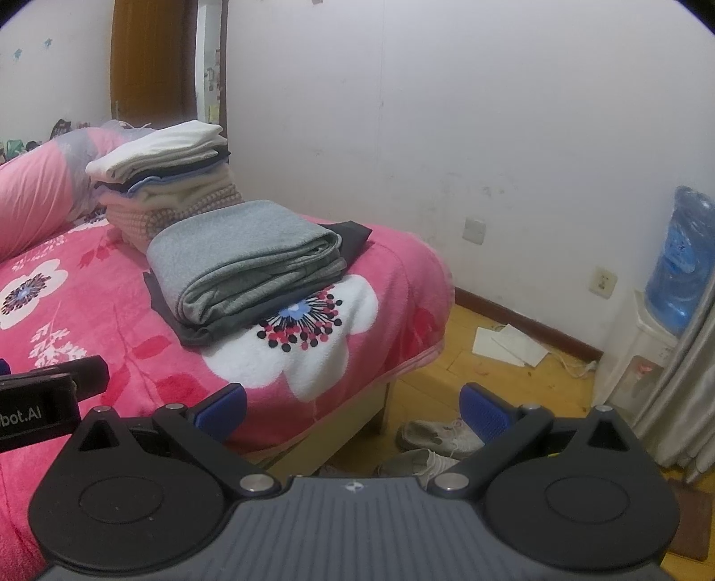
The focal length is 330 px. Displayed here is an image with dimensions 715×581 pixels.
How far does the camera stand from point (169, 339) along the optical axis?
0.34m

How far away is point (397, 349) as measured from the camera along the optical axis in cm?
49.5

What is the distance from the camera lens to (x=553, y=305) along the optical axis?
105.2 cm

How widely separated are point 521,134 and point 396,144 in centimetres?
50.4

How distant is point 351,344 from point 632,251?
3.283 ft

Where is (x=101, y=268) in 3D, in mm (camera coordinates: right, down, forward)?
(-487, -75, 513)

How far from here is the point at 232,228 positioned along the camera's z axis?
1.545 ft

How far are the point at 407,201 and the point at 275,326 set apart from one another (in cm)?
106.5

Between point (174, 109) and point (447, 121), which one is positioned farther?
point (174, 109)

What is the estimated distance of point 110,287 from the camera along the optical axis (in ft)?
1.48

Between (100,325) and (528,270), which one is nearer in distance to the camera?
(100,325)

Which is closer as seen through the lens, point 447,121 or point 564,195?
point 564,195

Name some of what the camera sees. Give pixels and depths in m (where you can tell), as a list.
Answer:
- shoes (436,440): 0.751 m
- water bottle (682,264)

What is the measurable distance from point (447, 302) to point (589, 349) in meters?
0.83

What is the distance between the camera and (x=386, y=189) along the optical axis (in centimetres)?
132.7

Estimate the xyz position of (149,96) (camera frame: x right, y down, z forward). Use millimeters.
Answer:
(-1552, -1612, 1835)

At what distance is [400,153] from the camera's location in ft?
4.00

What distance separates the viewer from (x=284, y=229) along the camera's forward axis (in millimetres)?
447
